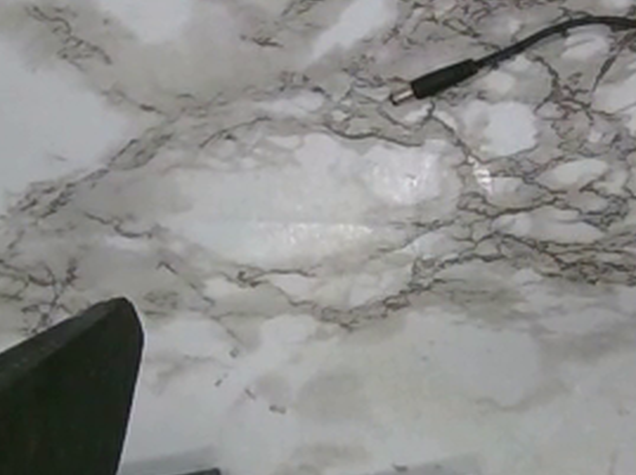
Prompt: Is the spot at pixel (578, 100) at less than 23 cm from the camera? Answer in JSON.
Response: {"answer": false}

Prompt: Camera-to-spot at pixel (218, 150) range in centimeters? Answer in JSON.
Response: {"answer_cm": 38.1}

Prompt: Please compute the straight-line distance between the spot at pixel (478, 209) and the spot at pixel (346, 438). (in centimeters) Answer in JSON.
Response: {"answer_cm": 10.5}

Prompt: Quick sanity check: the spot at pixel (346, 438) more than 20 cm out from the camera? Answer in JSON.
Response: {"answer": true}

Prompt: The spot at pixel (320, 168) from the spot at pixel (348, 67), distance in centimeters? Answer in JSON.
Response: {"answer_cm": 4.2}

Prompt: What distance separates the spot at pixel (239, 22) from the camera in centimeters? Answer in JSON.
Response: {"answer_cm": 37.7}

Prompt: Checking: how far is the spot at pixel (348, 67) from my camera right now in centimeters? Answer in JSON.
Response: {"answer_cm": 36.7}

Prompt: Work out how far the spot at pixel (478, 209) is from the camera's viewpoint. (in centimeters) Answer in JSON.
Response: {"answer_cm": 35.8}

